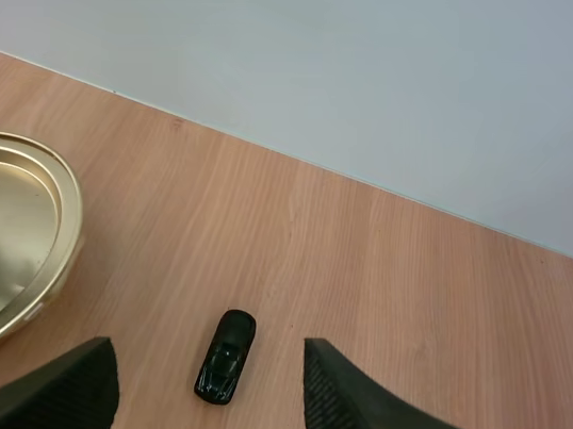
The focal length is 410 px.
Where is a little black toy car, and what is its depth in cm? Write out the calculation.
Pixel: (227, 357)
Endpoints: (209, 401), (242, 311)
Apparent size = √((242 − 209)² + (401 − 311)²) = 96 px
True size ≈ 6.7 cm
Depth = focal length × true size / apparent size = 410 × 6.7 / 96 = 28.6 cm
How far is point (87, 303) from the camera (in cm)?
30.5
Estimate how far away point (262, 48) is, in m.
0.348
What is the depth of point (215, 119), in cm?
42.2
